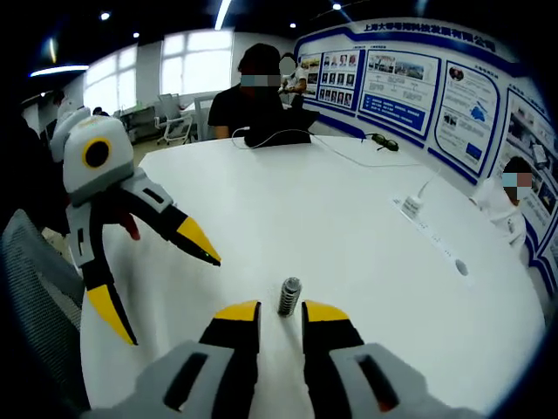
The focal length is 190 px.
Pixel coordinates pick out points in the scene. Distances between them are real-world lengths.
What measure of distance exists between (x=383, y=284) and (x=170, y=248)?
0.913ft

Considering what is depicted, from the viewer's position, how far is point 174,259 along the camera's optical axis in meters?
0.196

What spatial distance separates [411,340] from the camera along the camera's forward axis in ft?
0.428

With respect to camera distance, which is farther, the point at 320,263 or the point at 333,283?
the point at 320,263

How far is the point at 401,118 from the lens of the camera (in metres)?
1.656

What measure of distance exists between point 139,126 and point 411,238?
484.0 cm

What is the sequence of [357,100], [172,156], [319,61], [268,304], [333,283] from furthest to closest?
[319,61]
[357,100]
[172,156]
[333,283]
[268,304]

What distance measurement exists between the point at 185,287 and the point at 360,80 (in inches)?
120.15

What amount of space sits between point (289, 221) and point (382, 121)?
2490 millimetres

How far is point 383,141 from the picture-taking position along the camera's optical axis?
2.484 ft

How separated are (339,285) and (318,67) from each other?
3.985 m

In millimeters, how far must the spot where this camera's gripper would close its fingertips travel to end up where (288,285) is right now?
11

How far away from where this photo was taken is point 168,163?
16.15 inches

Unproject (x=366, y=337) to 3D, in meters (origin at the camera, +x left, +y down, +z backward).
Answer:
(-0.086, 0.124, -0.142)

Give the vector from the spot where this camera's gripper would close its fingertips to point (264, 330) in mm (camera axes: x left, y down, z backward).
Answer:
(20, 46, -23)

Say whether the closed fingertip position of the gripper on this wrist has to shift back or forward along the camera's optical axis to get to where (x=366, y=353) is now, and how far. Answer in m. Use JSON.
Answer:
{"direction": "back", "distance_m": 0.078}

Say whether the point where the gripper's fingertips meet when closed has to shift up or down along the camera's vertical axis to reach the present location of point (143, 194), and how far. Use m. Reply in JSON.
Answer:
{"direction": "up", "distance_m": 0.081}

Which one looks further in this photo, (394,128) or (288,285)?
(394,128)

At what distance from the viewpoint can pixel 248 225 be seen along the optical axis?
25.9 centimetres

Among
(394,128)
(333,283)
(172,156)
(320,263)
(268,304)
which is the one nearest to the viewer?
(268,304)

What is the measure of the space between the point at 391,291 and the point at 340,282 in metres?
0.072

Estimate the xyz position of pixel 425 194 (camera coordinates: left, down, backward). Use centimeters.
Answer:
(-42.6, -6.4, -42.0)

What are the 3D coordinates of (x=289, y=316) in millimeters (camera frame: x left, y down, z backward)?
(-7, 99, -162)

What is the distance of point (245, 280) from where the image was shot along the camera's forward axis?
19.0cm

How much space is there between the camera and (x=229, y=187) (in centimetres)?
33.4

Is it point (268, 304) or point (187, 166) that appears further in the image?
point (187, 166)

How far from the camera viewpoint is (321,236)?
9.99 inches
